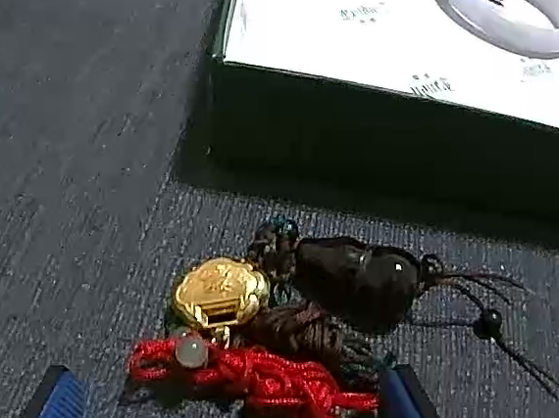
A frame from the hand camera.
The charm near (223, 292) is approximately 0.019 m in width.
